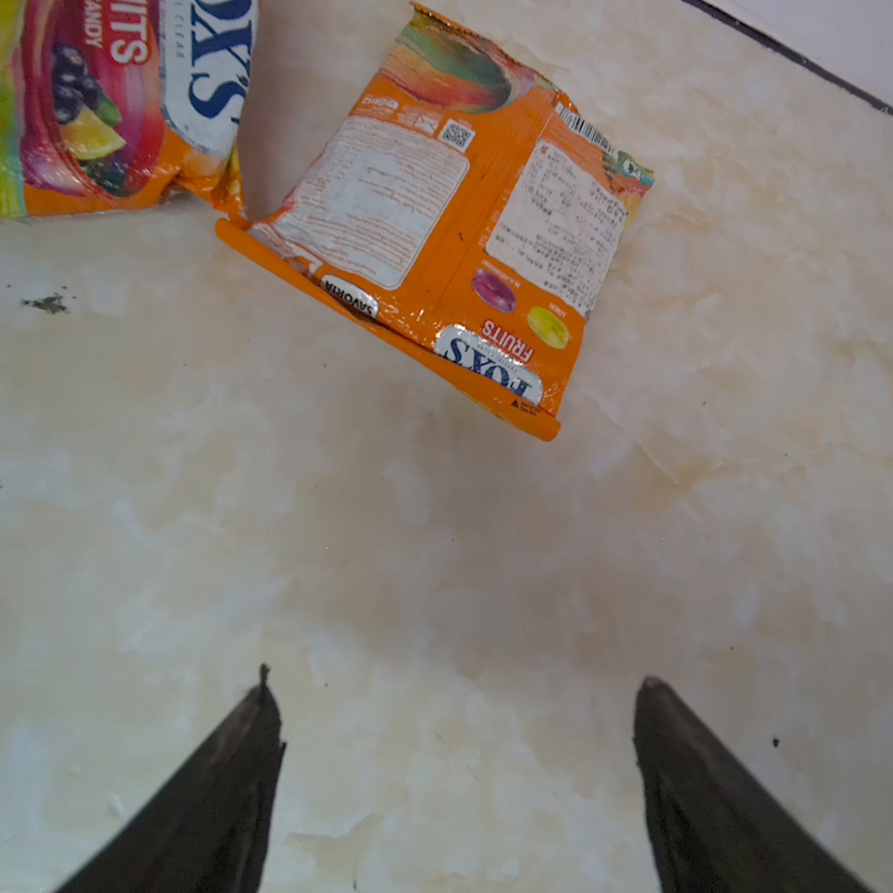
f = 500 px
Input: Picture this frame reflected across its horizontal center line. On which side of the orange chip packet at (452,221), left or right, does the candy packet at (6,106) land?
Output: left
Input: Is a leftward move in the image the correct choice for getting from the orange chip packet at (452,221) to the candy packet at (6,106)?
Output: yes
